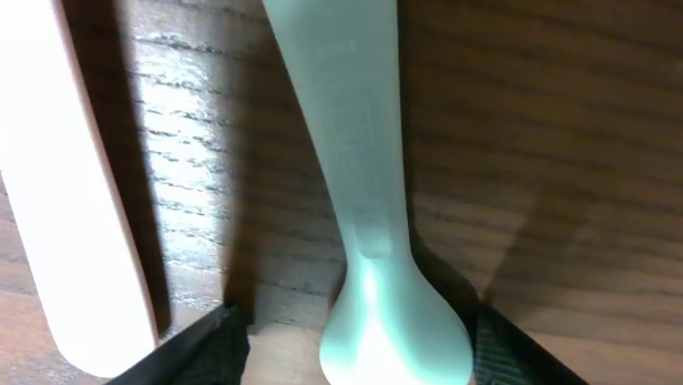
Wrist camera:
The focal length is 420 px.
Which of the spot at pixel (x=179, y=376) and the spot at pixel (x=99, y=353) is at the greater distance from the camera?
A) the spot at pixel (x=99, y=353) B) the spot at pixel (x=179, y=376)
A) the spot at pixel (x=99, y=353)
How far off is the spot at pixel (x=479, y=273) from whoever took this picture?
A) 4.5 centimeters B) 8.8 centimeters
B) 8.8 centimeters
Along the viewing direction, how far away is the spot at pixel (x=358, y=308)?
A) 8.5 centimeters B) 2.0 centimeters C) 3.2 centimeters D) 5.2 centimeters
A) 8.5 centimeters
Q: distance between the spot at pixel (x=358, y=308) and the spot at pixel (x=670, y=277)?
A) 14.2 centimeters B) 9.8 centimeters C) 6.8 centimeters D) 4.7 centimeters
C) 6.8 centimeters
